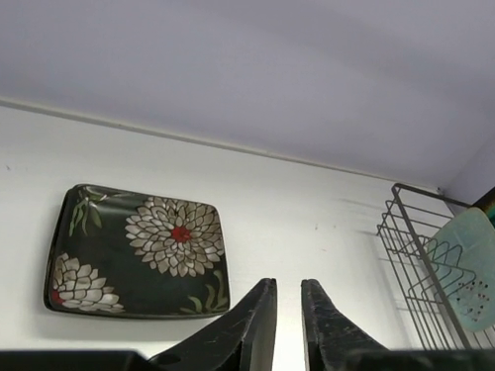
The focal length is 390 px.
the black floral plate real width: 19.6 centimeters.
